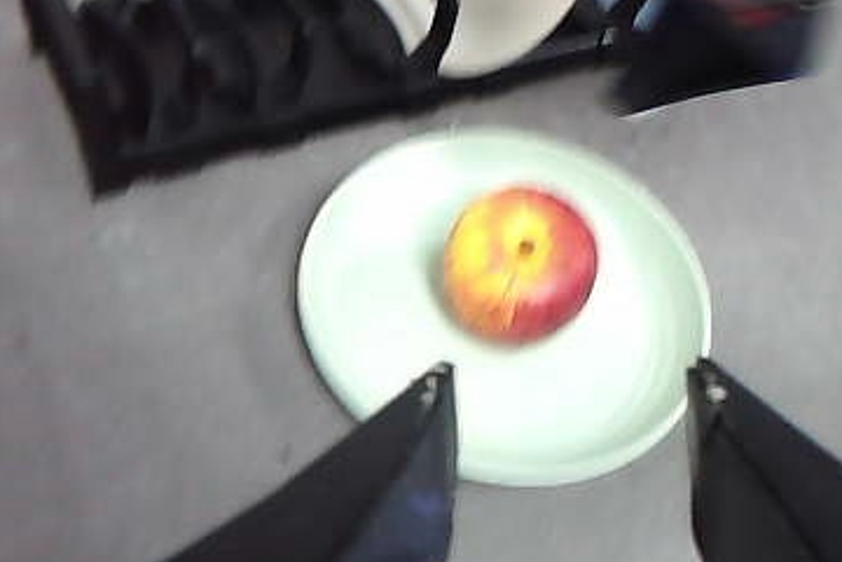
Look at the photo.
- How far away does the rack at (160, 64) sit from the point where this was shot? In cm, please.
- approximately 55.7 centimetres
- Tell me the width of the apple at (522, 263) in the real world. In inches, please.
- approximately 2.8 inches
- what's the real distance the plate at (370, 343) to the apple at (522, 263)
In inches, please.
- approximately 3.4 inches
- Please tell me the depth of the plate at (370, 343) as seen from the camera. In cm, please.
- approximately 49.8 centimetres
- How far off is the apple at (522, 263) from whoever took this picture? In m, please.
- approximately 0.474 metres
